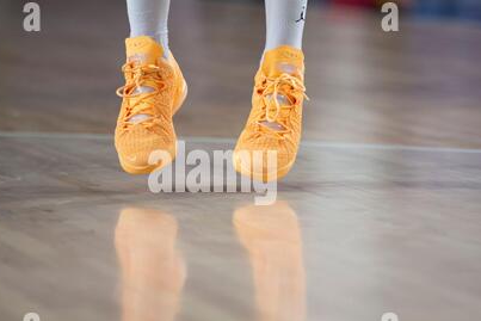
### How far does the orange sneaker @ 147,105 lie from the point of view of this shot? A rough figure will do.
11 ft

